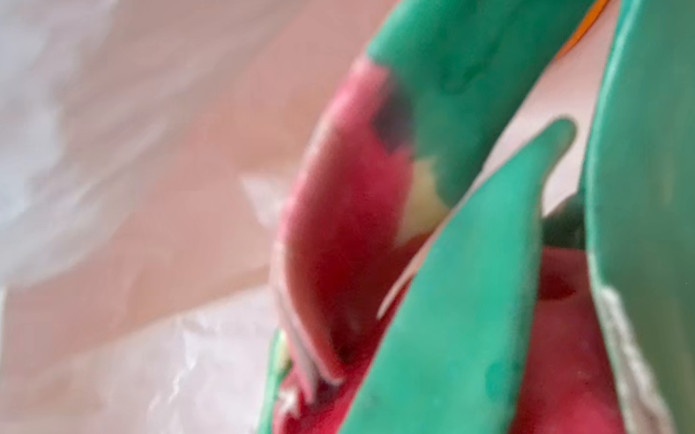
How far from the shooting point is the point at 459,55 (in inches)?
2.71

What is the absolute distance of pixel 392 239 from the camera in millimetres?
74

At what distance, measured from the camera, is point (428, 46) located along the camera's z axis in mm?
67

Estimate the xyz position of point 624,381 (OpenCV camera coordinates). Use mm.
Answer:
(27, 15, 52)

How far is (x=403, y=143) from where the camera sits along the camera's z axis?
70mm

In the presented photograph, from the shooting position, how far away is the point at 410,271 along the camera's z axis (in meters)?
0.076

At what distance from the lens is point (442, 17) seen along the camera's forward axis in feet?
0.219

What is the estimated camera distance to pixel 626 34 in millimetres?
59

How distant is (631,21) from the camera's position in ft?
0.191

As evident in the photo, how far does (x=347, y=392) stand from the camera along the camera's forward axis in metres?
0.066
